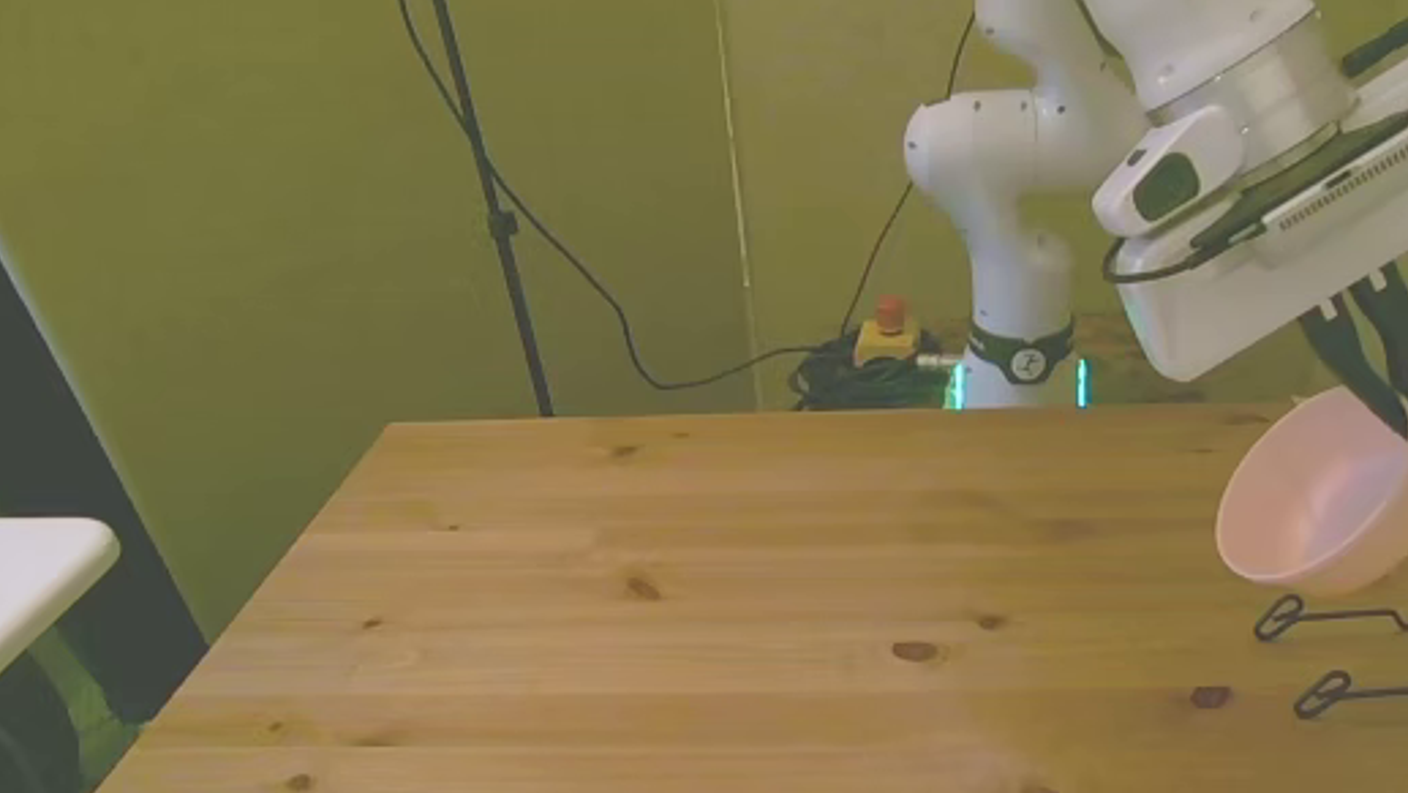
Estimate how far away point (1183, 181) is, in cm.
50.2
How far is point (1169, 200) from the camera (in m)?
0.506
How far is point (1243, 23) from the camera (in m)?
0.473
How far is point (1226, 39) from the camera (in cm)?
47.5
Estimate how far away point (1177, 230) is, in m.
0.515
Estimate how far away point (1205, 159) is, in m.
0.496
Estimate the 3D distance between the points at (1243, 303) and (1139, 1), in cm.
15.1
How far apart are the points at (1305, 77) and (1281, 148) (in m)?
0.031
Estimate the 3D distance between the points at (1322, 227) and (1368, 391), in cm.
9.0
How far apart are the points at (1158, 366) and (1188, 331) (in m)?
0.022
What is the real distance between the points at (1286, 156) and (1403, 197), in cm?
6.5
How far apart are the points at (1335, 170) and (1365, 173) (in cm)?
1.4
